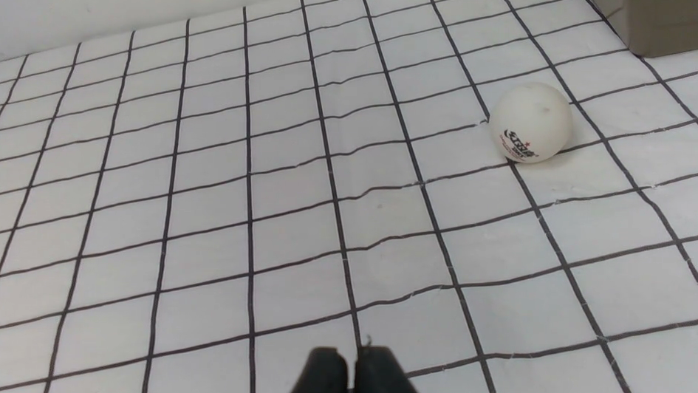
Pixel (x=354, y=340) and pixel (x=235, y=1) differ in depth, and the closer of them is pixel (x=354, y=340).
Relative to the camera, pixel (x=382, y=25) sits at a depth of 48.6 cm.
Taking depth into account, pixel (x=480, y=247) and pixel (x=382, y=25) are 23.4 cm apart.
